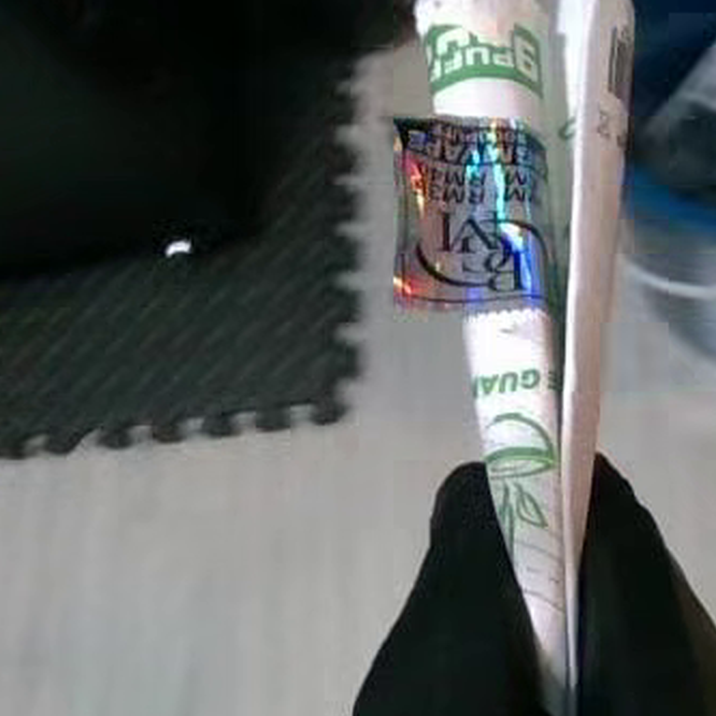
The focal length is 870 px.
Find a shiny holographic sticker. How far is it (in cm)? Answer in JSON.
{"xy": [474, 248], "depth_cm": 8.8}
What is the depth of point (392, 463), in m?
0.77
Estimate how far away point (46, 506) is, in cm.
84.8
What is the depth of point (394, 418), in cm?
77.5
